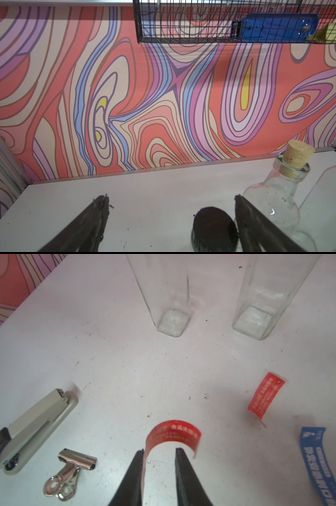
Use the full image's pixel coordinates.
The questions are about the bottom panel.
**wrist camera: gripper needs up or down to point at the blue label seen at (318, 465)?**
Down.

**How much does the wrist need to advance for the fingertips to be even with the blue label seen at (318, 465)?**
~4.0 centimetres.

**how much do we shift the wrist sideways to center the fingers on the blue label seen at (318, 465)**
Right 16.7 centimetres.

